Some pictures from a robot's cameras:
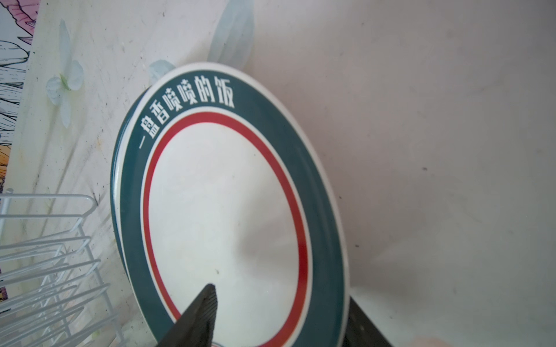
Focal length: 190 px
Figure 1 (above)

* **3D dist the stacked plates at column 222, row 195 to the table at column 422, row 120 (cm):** 10.2
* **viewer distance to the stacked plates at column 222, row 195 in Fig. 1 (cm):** 11.5
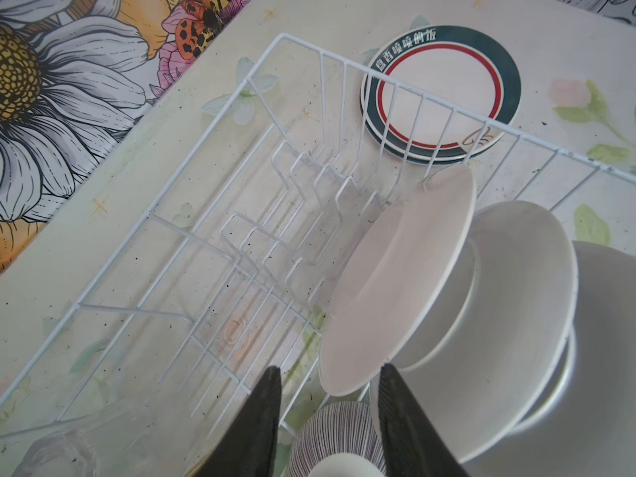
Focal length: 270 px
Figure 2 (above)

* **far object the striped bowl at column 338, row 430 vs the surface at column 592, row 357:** striped bowl at column 338, row 430
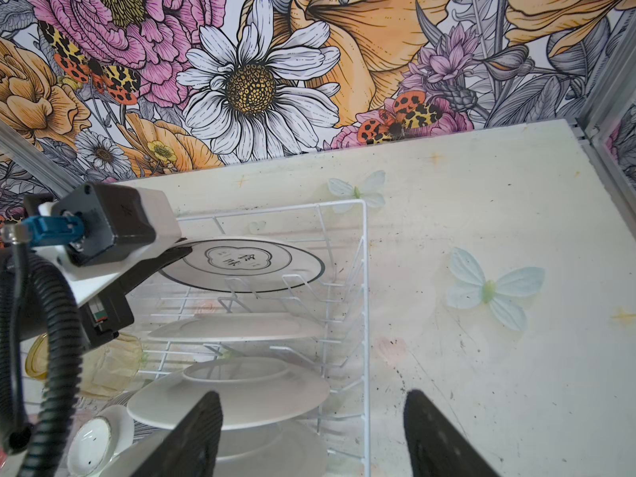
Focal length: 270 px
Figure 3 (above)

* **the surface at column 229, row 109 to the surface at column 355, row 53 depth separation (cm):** 9.5
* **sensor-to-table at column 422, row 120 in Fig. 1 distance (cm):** 7.9
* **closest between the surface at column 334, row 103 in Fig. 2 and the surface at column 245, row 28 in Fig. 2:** surface at column 334, row 103 in Fig. 2
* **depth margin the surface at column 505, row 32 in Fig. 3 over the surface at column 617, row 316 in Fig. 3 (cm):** 11.4
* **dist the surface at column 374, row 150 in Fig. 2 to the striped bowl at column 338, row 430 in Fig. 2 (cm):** 27.5
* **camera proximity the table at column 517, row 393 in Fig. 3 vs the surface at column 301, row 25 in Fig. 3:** table at column 517, row 393 in Fig. 3
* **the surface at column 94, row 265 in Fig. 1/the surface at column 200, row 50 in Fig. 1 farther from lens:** surface at column 94, row 265 in Fig. 1
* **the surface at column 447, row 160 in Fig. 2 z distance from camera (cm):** 28.4
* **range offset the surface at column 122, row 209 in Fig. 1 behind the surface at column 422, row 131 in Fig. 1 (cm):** 7.5
